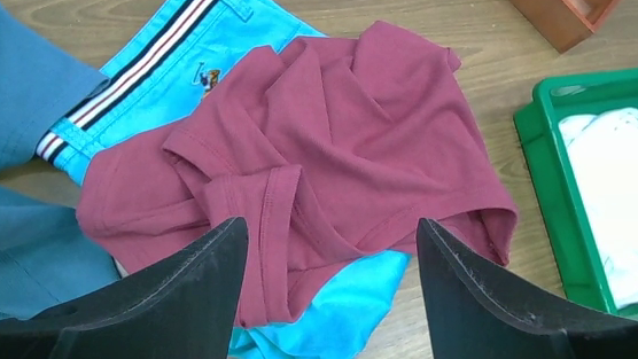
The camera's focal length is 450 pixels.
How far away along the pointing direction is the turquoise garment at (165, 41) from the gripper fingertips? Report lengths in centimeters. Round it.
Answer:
Approximately 22 centimeters.
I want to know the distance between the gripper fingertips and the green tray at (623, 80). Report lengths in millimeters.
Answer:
445 millimeters in a straight line.
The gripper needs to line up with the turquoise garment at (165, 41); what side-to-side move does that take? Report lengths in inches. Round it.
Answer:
Maybe 5 inches to the left.
